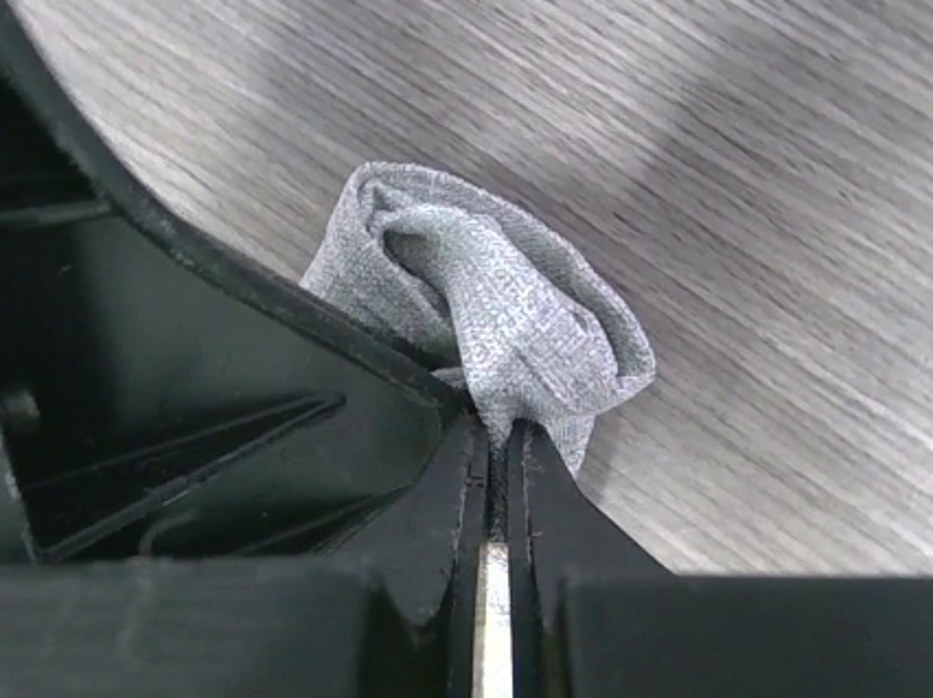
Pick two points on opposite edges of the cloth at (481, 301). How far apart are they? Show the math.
Real span ≈ 6.2 cm
Edges: (344, 191), (612, 406)
Apparent span = sqrt((612 - 344)^2 + (406 - 191)^2) = 344 px
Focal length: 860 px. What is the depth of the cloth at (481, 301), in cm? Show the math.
Distance = focal length * real span / apparent span = 860 * 6.2 / 344 = 15.5 cm
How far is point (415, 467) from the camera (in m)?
0.152
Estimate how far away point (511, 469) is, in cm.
12.1
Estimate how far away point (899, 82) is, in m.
0.135
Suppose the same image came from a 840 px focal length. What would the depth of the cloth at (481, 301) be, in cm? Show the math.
Distance = focal length * real span / apparent span = 840 * 6.2 / 344 = 15.1 cm
